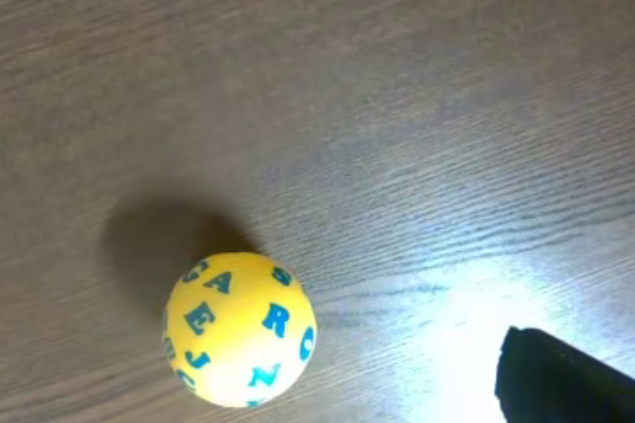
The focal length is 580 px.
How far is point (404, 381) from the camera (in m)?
0.306
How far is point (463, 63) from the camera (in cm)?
28.2
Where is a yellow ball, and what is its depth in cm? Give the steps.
Position in the image: (239, 329)
Opposite edges: (183, 275), (293, 384)
Apparent size = sqrt((293 - 183)^2 + (384 - 275)^2) = 155 px
True size ≈ 6.3 cm
Depth = focal length * true size / apparent size = 580 * 6.3 / 155 = 23.6 cm
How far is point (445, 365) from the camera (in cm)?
30.7
